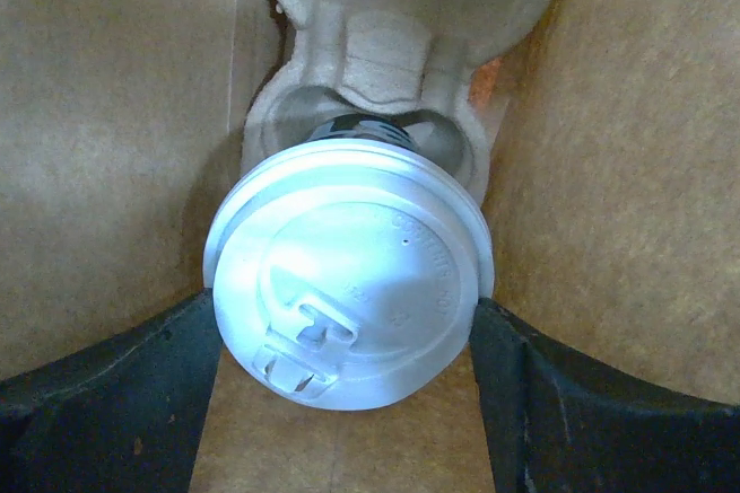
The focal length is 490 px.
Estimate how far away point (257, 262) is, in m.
0.131
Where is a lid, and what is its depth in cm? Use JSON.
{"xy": [347, 256], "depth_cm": 13.1}
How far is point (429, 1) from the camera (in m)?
0.188
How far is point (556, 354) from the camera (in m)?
0.093
